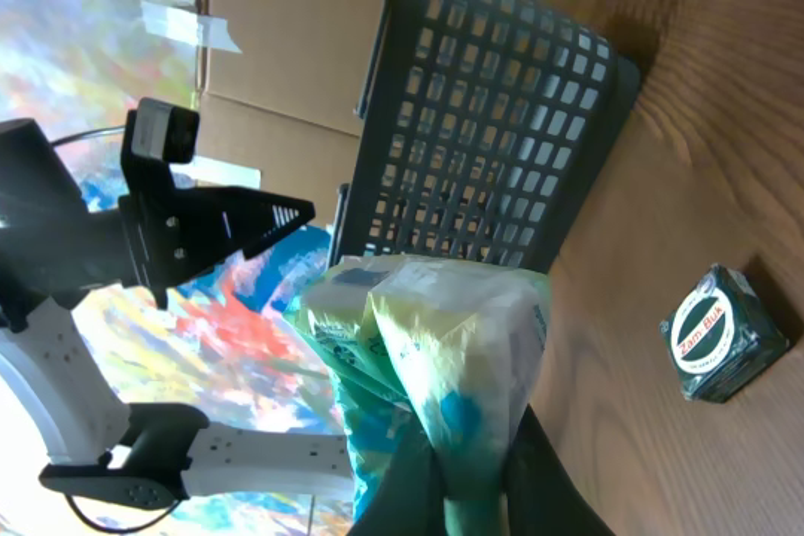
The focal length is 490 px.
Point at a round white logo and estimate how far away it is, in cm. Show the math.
Pixel: (699, 355)
Opposite edges: (702, 285), (702, 372)
Size in the image = 372 - 285 = 87 px
Physical size ≈ 5.6 cm
Distance from the camera = focal length · physical size / size in the image = 490 · 5.6 / 87 = 31.5 cm
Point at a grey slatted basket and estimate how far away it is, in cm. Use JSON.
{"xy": [503, 88], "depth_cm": 49.5}
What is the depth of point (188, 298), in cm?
112.4
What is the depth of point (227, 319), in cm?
116.0
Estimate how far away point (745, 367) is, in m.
0.273
